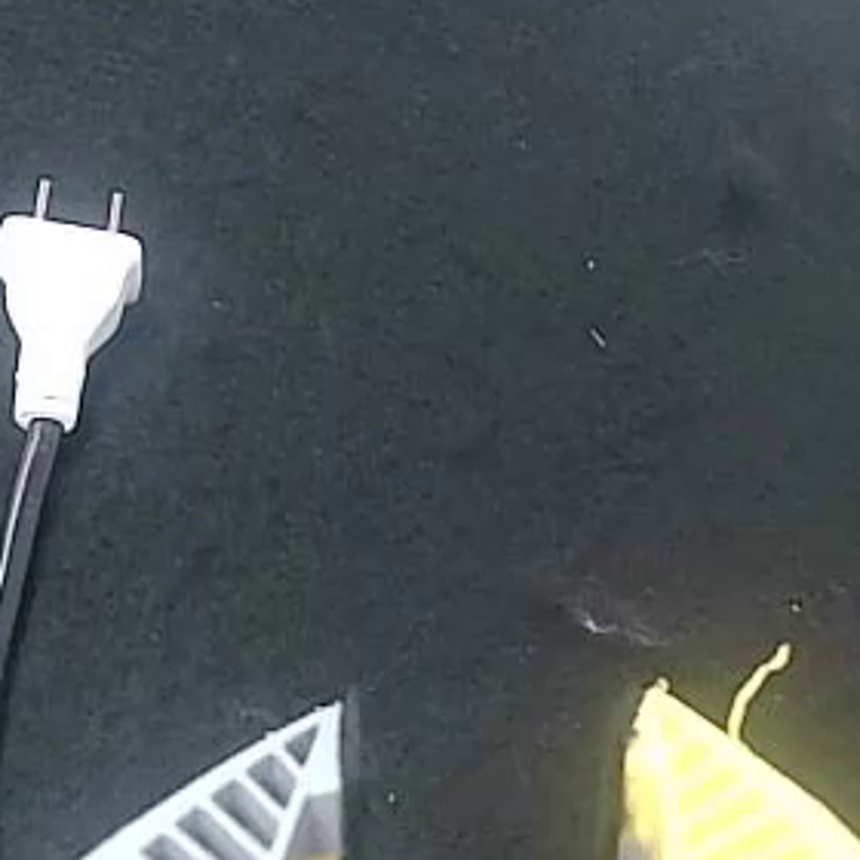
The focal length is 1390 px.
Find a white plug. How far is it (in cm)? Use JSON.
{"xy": [72, 274], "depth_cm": 23.6}
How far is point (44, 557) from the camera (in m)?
0.214
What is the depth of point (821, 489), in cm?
26.2
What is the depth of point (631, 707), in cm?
22.3
